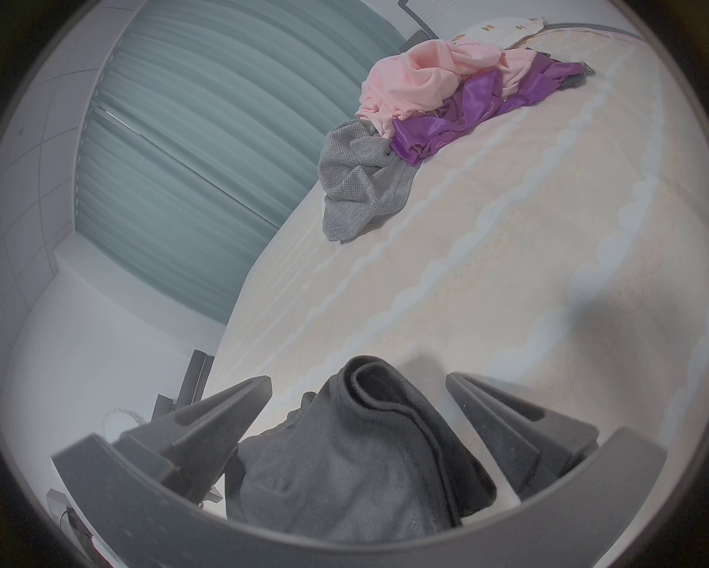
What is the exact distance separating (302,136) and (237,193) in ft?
2.141

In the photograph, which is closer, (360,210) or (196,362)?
(360,210)

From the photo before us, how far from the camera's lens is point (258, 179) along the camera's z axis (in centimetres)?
122.2

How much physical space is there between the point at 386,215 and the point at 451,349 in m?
0.173

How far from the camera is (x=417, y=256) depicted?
15.0 cm

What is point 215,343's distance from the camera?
1.999 metres

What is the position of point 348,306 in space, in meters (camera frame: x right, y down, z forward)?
(-0.005, 0.021, 0.187)

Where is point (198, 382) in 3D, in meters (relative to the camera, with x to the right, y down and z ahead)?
(-1.736, 1.092, 1.615)

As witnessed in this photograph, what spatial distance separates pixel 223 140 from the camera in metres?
0.980

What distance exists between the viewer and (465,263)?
0.114m

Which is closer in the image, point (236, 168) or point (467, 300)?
point (467, 300)

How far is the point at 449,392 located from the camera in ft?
0.278

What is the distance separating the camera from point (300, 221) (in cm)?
66.8

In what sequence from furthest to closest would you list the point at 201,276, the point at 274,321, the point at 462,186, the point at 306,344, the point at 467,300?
the point at 201,276 → the point at 274,321 → the point at 306,344 → the point at 462,186 → the point at 467,300

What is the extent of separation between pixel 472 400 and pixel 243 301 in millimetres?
923

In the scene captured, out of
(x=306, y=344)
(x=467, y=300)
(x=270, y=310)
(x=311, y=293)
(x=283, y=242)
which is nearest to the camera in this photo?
(x=467, y=300)

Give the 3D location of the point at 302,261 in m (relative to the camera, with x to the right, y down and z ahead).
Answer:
(-0.105, -0.045, 0.378)

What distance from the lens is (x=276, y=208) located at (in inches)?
54.95

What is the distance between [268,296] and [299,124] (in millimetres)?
1239

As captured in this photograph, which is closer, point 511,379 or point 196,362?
point 511,379

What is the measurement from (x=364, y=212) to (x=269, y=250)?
3.104ft

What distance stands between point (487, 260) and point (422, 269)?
0.157 feet

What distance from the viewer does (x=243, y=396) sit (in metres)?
0.065
